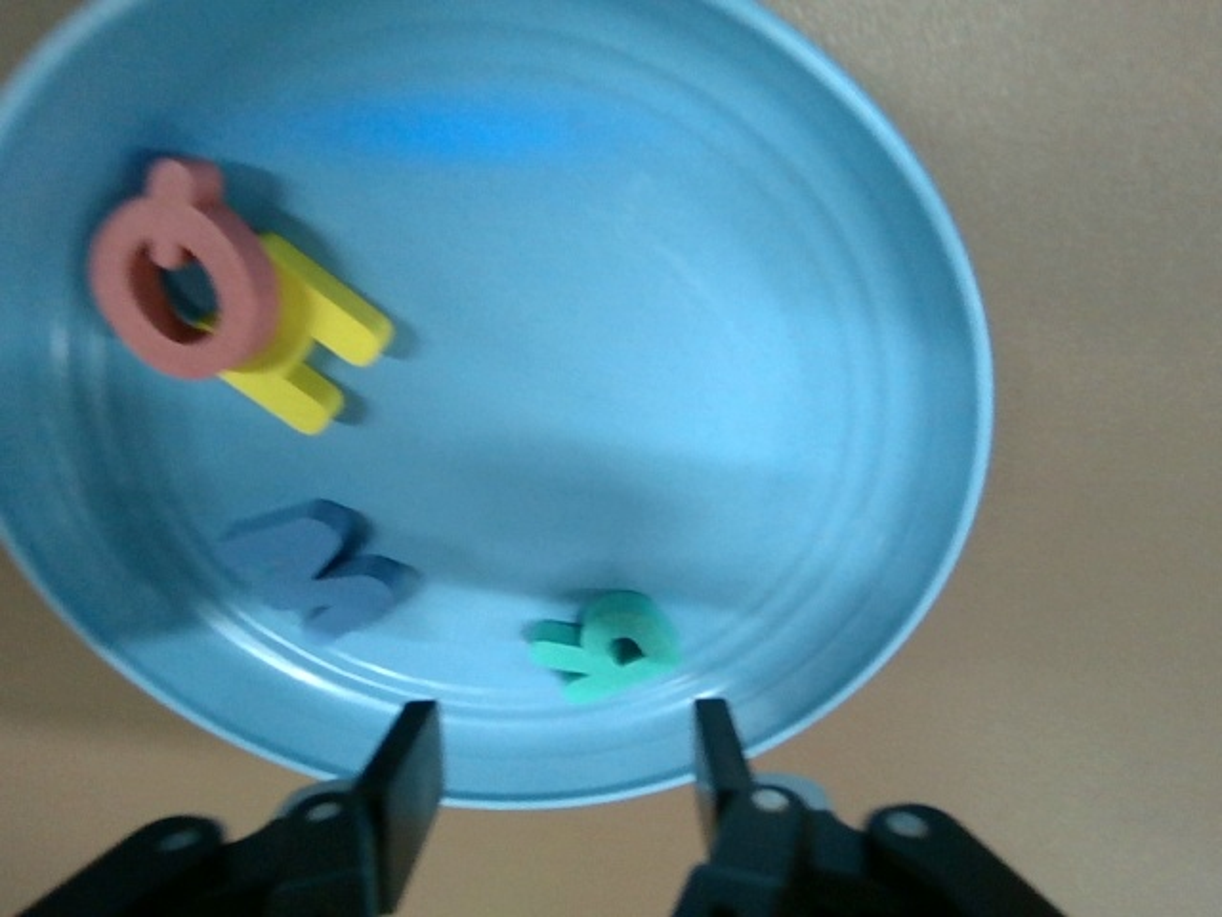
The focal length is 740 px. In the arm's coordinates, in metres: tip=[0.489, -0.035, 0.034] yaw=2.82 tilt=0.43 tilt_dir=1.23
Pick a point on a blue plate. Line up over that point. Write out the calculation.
Blue plate: at (684, 377)
Going straight down, the gripper lands at: (571, 640)
Error right in the image ≈ 0.027 m
Error up in the image ≈ 0.070 m
Image right, in the arm's axes = (cos(yaw), sin(yaw)) = (cos(2.82), sin(2.82)) = (-0.949, 0.316)
Image up, in the arm's axes = (-sin(yaw), cos(yaw)) = (-0.316, -0.949)
Move = error right · image right + error up · image up = 0.027 · (-0.949, 0.316) + 0.070 · (-0.316, -0.949) = (-0.048, -0.058) m
Goal = tip + move = (0.489, -0.035) + (-0.048, -0.058) = (0.441, -0.093) m
Length of the move = √((-0.048)² + (-0.058)²) = 0.075 m
Lined up before the move (within 0.02 m)? 0.075 ≥ 0.02, so no
